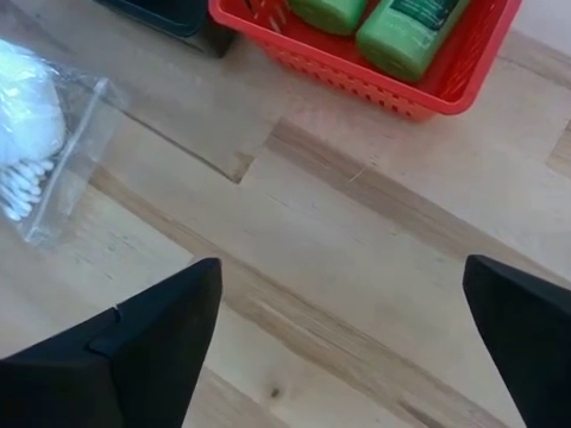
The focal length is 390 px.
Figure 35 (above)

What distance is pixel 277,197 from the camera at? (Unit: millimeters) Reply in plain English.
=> Depth: 205mm.
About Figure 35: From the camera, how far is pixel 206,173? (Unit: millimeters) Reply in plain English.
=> That's 214mm.
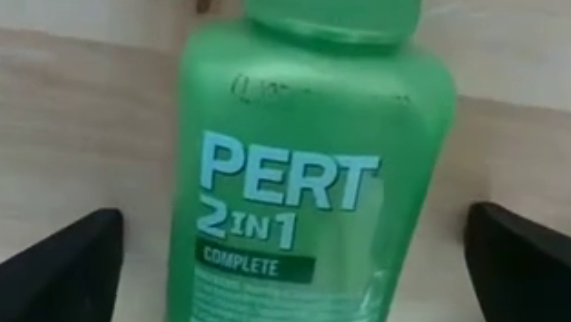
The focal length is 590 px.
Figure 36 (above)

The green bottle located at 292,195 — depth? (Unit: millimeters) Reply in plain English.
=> Close to 74mm.
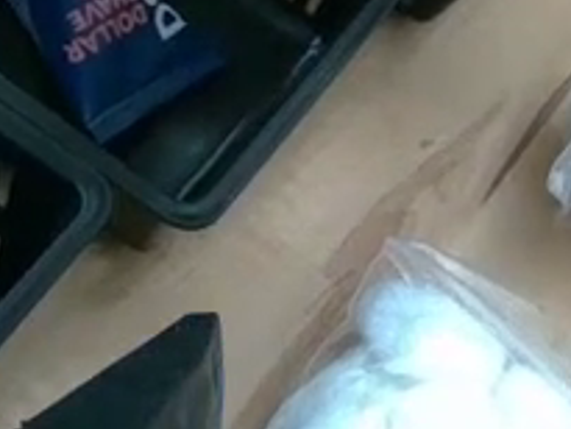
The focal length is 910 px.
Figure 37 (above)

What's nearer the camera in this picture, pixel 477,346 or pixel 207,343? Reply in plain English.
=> pixel 207,343
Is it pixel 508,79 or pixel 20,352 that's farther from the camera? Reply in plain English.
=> Looks like pixel 508,79.
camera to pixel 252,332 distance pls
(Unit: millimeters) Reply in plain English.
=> Depth: 214mm.
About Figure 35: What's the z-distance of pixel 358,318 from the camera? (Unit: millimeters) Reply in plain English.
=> The depth is 191mm.
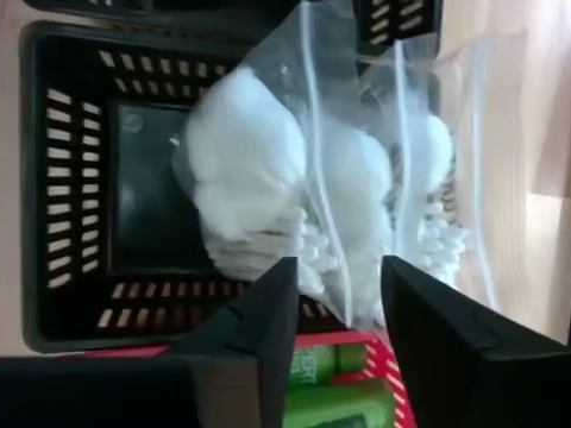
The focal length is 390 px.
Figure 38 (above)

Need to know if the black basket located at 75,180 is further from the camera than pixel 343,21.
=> Yes.
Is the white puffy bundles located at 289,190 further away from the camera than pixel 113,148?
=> No.
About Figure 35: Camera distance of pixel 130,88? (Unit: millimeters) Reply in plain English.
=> Somewhere near 229mm.
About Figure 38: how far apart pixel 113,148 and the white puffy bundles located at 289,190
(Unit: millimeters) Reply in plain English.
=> My estimate is 100mm.
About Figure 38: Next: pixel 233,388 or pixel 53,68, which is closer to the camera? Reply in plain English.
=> Pixel 233,388 is closer.
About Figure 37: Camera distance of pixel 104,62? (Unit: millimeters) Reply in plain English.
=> It's roughly 215mm from the lens.
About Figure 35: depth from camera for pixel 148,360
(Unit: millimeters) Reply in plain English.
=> It's 70mm away.
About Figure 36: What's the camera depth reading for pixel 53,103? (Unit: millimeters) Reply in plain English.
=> Somewhere near 96mm.
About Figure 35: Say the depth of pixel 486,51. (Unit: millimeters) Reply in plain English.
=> It's 137mm away.
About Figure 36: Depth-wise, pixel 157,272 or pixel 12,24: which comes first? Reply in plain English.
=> Pixel 12,24.
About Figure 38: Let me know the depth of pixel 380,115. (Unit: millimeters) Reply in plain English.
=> Looks like 135mm.
